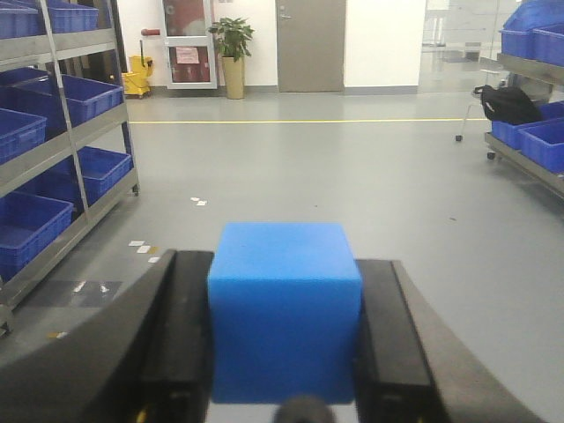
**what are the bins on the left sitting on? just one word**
shelves

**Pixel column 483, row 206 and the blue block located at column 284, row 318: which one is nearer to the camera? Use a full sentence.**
Measured from the camera, the closer of pixel column 483, row 206 and the blue block located at column 284, row 318 is the blue block located at column 284, row 318.

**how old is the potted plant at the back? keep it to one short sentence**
i can't tell its age from a photo.

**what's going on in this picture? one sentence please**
a dark gripper is holding a bright blue block in a big room with a shiny grey floor, blue bins along both sides and a door at the back.

